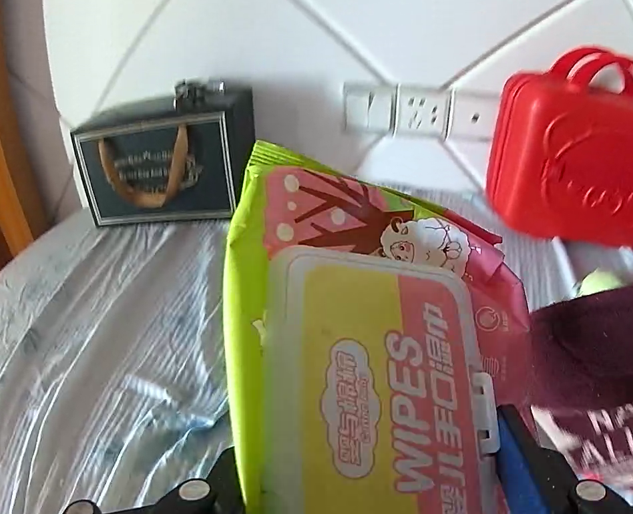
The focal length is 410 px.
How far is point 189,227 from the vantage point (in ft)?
2.001

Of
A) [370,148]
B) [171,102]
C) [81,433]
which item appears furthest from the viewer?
[370,148]

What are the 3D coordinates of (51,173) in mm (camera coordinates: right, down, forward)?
(-556, -187, 712)

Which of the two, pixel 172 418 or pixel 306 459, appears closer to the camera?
pixel 306 459

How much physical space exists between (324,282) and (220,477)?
0.054 metres

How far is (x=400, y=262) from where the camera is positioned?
118 millimetres

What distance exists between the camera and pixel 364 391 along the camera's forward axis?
0.091 metres

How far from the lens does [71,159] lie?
2.283 feet

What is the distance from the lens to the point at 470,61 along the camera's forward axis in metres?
0.552

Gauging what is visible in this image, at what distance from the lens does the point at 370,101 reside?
0.605 metres

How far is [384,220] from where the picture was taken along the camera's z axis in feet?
0.424

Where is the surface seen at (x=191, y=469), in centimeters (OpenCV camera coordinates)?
(-11.1, 17.2, 30.0)

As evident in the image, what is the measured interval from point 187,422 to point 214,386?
0.154 ft

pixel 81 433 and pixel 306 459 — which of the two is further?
pixel 81 433

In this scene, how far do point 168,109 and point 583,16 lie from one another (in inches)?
25.36

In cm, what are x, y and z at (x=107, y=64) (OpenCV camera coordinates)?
(-37.3, -33.8, 59.1)

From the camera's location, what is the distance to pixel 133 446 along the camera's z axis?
317 mm

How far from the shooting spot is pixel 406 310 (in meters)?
0.107

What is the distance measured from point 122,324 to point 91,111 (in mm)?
438

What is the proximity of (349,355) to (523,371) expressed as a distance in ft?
0.198

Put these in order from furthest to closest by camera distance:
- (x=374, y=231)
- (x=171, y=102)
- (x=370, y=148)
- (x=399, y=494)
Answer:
(x=370, y=148) > (x=171, y=102) > (x=374, y=231) > (x=399, y=494)

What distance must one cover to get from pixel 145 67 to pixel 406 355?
0.684 m

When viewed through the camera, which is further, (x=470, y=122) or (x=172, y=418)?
(x=470, y=122)
